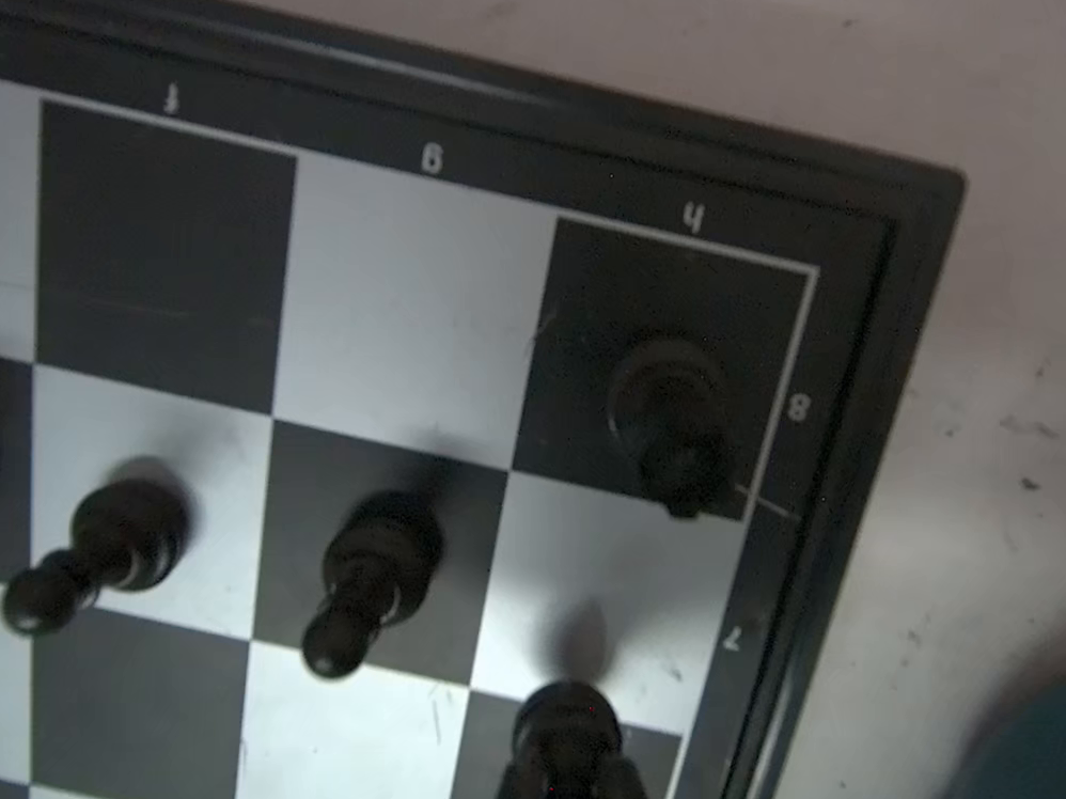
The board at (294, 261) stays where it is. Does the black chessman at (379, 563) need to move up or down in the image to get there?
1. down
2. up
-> 2.
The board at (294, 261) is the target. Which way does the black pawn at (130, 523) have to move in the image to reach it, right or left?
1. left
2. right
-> 2.
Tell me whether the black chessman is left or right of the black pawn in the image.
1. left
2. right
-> 2.
